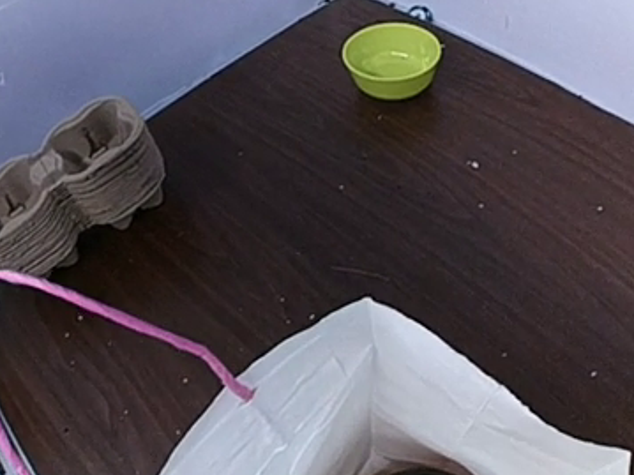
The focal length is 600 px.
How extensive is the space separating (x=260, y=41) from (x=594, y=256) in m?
0.578

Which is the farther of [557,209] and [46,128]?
[46,128]

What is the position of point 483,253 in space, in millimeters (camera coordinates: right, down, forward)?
(155, 14, 546)

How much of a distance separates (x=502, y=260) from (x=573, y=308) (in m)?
0.080

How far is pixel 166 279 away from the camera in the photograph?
0.579 metres

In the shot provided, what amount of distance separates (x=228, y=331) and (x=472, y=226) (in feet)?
0.820

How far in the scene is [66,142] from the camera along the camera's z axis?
57.7 cm

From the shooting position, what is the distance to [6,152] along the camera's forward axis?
26.72 inches

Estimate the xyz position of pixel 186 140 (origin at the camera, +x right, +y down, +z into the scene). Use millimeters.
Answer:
(-156, -117, 701)

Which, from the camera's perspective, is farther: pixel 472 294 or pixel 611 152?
pixel 611 152

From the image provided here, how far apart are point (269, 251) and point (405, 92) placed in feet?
0.800

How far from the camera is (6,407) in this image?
0.515m

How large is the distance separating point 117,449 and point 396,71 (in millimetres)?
517

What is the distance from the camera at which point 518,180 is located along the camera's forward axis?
590mm

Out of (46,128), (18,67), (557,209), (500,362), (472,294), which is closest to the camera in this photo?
(500,362)

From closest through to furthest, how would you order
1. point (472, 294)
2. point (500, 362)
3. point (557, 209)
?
point (500, 362)
point (472, 294)
point (557, 209)

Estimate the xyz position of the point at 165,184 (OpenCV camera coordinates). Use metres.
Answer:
(-0.171, -0.060, 0.660)

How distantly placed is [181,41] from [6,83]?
247mm

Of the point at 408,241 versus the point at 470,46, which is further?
the point at 470,46

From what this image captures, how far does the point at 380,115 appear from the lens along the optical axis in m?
0.676

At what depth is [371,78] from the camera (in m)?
0.644

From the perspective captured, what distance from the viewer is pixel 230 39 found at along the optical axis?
830 millimetres

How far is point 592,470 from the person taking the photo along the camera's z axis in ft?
0.636
